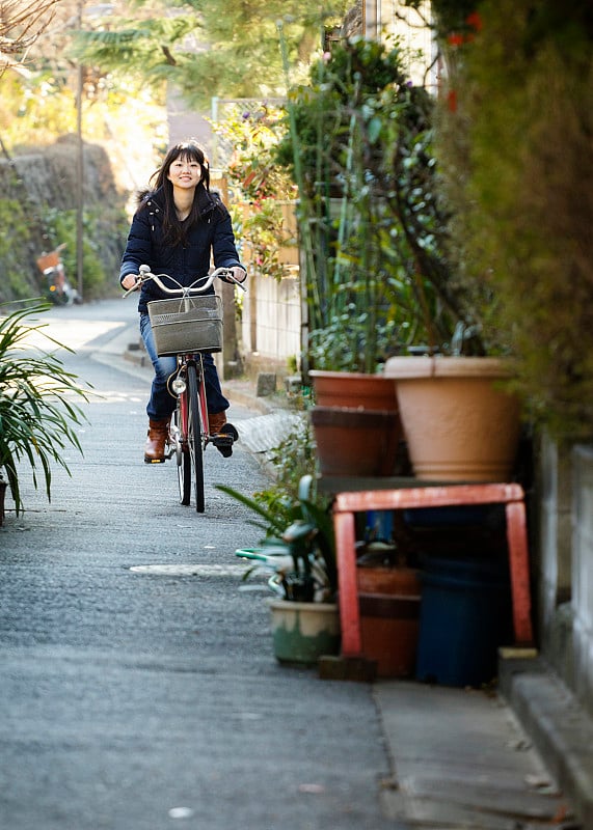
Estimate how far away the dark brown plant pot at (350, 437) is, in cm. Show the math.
Endpoints: (314, 439), (400, 439)
True size: about 29.5 cm
Size in pixels = 400 - 314 = 86 px
Focal length: about 3030 px
Distance = focal length * true size / size in pixels = 3030 * 29.5 / 86 = 1039.4 cm
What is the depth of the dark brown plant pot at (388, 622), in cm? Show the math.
Endpoints: (388, 567), (388, 678)
True size: about 38.7 cm
Size in pixels = 678 - 567 = 111 px
Distance = focal length * true size / size in pixels = 3030 * 38.7 / 111 = 1056.4 cm
